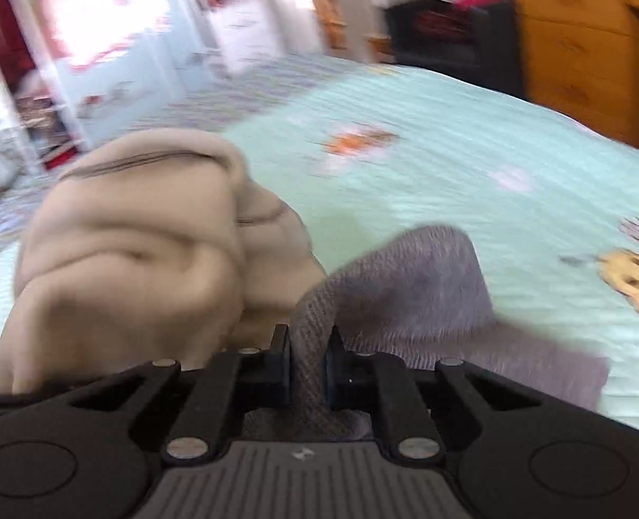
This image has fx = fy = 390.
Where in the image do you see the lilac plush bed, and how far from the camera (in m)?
can't see any lilac plush bed
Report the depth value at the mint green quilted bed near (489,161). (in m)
0.42
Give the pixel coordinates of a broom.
not found
